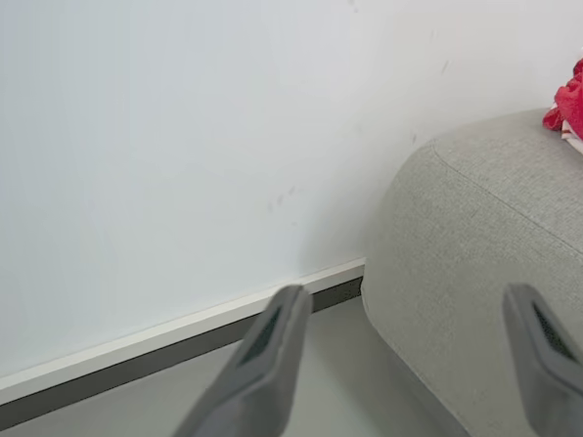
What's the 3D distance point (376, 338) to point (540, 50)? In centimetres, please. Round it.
It comes to 49 centimetres.
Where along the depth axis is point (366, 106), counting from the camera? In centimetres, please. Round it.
I'd estimate 58 centimetres.
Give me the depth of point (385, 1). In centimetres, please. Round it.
Roughly 52 centimetres from the viewpoint.
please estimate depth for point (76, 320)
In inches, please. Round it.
22 inches from the camera.
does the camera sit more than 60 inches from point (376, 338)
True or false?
False.
